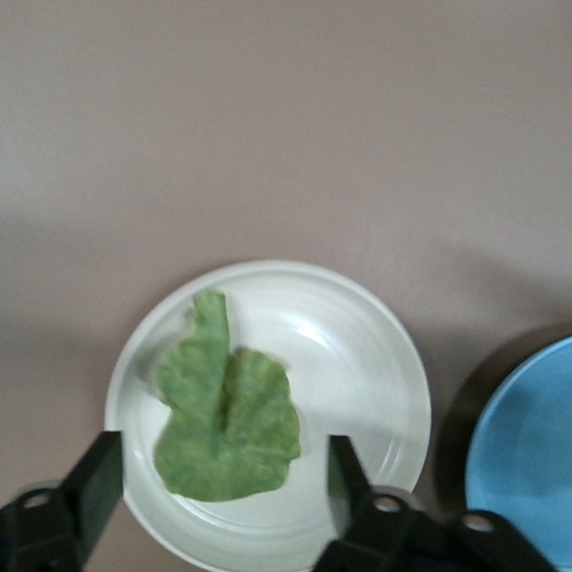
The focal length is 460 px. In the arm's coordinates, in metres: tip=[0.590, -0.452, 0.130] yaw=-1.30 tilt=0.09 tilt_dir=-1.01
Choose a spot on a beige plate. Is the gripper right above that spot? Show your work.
Beige plate: at (368, 368)
Where the gripper would land: (221, 384)
Error right in the image ≈ 0.093 m
Error up in the image ≈ 0.004 m
Image right, in the arm's axes = (cos(yaw), sin(yaw)) = (cos(-1.30), sin(-1.30)) = (0.267, -0.964)
Image up, in the arm's axes = (-sin(yaw), cos(yaw)) = (0.964, 0.267)
Move = error right * image right + error up * image up = 0.093 * (0.267, -0.964) + 0.004 * (0.964, 0.267) = (0.029, -0.089) m
Target = tip + move = (0.590, -0.452) + (0.029, -0.089) = (0.619, -0.541) m
Distance to move = sqrt(0.029^2 + (-0.089)^2) = 0.094 m
Lined up (within 0.02 m)? 0.094 >= 0.02, so no
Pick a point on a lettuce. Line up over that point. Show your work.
Lettuce: at (223, 420)
Where the gripper would land: (221, 384)
Error right in the image ≈ 0.001 m
Error up in the image ≈ -0.023 m
Image right, in the arm's axes = (cos(yaw), sin(yaw)) = (cos(-1.30), sin(-1.30)) = (0.267, -0.964)
Image up, in the arm's axes = (-sin(yaw), cos(yaw)) = (0.964, 0.267)
Move = error right * image right + error up * image up = 0.001 * (0.267, -0.964) + (-0.023) * (0.964, 0.267) = (-0.022, -0.007) m
Target = tip + move = (0.590, -0.452) + (-0.022, -0.007) = (0.568, -0.459) m
Distance to move = sqrt((-0.022)^2 + (-0.007)^2) = 0.023 m
Lined up before moving (within 0.02 m)? 0.023 >= 0.02, so no
